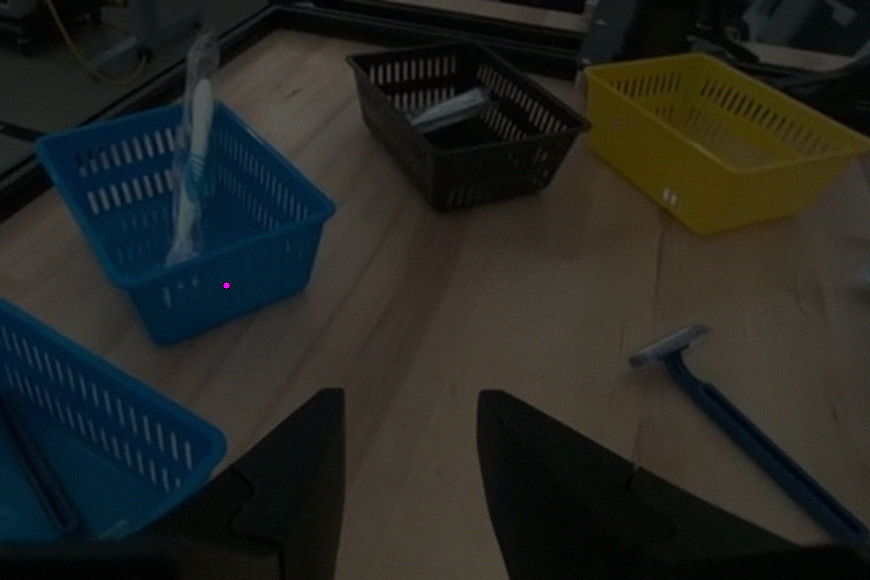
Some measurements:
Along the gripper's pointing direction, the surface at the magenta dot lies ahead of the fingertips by 19.8cm.
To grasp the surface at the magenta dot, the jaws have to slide left.
